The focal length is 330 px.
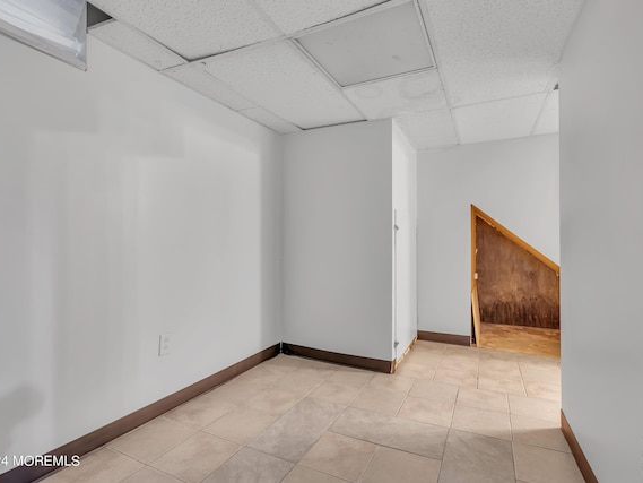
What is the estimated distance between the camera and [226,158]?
2881 mm

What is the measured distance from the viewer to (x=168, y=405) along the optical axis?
7.75 ft

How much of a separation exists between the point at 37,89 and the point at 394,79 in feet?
6.89

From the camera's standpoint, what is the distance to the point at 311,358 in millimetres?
3425

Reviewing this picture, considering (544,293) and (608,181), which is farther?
(544,293)

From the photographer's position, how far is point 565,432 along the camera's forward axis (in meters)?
1.99

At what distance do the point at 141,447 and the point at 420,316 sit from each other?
3152 millimetres

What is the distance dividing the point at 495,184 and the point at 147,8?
11.9ft

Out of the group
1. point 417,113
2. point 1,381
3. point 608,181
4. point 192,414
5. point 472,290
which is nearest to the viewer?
point 608,181

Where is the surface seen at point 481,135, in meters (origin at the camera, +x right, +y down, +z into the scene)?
(1.75, -1.16, 3.56)

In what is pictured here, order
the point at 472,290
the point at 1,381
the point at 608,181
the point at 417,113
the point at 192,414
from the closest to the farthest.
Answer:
the point at 608,181, the point at 1,381, the point at 192,414, the point at 417,113, the point at 472,290

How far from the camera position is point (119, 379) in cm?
205

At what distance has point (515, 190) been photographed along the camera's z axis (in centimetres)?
372

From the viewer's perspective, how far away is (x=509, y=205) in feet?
12.3

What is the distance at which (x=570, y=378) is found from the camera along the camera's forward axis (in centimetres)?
191

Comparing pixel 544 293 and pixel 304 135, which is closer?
pixel 304 135

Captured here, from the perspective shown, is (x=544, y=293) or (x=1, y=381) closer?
(x=1, y=381)

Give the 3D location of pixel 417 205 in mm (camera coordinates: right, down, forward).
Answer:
(1221, -460, 4172)

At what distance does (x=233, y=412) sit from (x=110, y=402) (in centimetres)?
77

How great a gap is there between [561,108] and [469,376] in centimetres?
225

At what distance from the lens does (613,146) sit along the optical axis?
1.26 meters

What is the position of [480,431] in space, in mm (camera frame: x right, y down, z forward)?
(1017, 1210, 2087)

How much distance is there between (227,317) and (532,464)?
2.32 m
